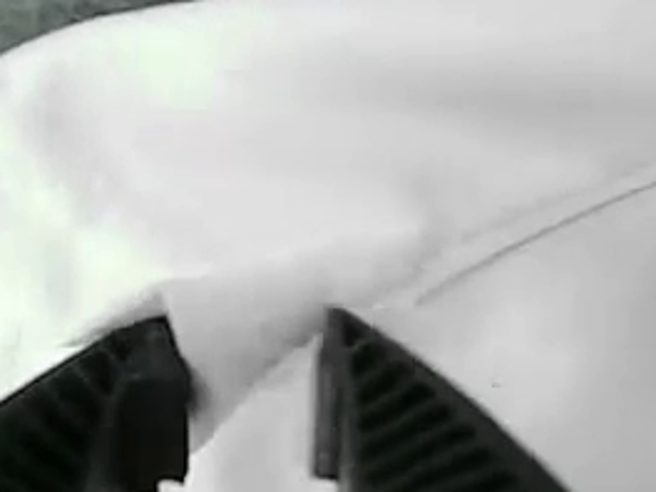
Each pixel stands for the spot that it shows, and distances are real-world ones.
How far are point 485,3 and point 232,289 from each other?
4.4 centimetres

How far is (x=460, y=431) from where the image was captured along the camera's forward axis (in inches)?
4.28

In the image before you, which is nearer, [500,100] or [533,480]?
[533,480]

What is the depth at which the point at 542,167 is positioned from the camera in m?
0.137

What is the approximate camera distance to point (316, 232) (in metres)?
0.135

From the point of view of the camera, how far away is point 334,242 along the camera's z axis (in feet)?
0.445

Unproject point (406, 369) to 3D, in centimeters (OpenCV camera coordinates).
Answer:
(0.8, 1.3, 12.0)

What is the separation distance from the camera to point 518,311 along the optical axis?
0.465ft

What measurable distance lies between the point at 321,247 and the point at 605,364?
0.038m

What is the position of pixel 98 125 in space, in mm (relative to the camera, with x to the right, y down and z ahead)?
(-27, -14, 131)

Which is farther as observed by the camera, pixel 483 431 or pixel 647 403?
pixel 647 403

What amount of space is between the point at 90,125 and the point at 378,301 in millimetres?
41

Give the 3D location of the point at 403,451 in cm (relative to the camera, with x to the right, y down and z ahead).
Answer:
(0.7, 1.8, 10.6)

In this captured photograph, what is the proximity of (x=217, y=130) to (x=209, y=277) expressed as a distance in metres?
0.018

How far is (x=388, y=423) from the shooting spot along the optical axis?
11.1cm

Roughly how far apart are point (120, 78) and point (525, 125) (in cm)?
4.8

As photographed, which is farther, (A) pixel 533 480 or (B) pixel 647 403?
(B) pixel 647 403

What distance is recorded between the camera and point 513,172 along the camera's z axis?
13.6cm

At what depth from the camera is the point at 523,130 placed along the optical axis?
0.135 meters

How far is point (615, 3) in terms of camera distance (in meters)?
0.131
